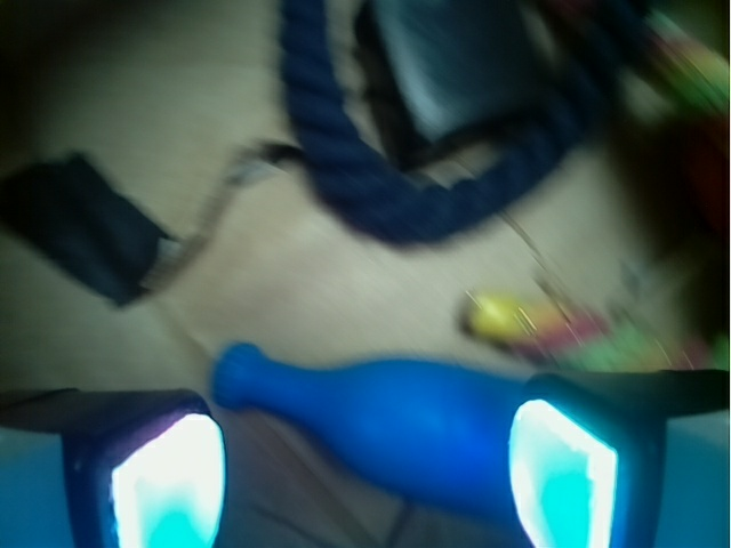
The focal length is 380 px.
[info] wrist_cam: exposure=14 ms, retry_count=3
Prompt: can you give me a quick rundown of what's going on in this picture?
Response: it's a dim, blurry view of a light brown surface with assorted items scattered on it, including a blue bottle-shaped object, a thick dark blue rope and some multicoloured pieces. there's also a black item with a strap on the left and a dark boxy thing near the top. two gripper fingers with bright cyan-white glowing areas show at the bottom.

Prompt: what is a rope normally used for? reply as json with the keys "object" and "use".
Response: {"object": "rope", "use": "tying, pulling or securing things"}

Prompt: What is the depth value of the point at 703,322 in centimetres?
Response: roughly 9.6 centimetres

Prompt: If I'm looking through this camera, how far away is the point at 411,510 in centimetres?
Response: roughly 9.4 centimetres

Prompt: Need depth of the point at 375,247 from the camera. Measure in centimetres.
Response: roughly 10.3 centimetres

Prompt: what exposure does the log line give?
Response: the log line gives an exposure of 14 ms.

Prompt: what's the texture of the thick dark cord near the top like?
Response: twisted, rope-like strands

